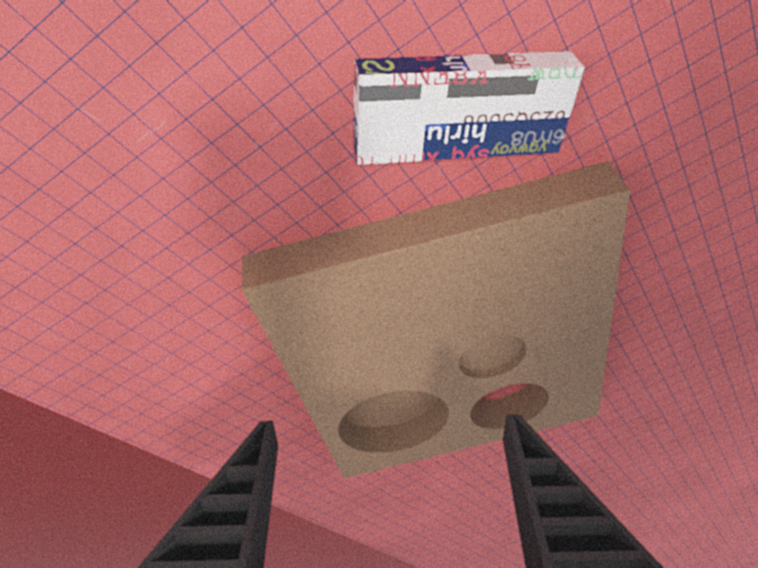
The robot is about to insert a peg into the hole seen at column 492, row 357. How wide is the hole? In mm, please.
31 mm.
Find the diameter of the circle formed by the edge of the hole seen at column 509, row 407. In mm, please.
40 mm.
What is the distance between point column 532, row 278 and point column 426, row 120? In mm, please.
82 mm.
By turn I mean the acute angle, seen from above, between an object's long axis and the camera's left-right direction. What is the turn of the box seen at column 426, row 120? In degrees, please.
2°.
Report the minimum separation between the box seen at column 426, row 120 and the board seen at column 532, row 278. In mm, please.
18 mm.
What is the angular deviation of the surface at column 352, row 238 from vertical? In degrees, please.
0°.
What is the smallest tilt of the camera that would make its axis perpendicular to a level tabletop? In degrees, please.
46°.
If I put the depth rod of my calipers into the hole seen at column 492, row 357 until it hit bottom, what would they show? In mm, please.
5 mm.
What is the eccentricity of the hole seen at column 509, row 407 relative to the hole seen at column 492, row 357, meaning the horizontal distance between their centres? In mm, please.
46 mm.
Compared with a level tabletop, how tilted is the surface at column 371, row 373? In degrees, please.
0°.
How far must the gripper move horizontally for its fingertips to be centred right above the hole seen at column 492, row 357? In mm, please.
103 mm.
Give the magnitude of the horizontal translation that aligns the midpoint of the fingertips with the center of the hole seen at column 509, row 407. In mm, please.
147 mm.
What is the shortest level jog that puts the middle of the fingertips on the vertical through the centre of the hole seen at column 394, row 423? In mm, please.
128 mm.
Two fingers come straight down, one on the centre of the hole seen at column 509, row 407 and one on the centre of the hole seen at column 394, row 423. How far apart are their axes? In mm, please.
58 mm.
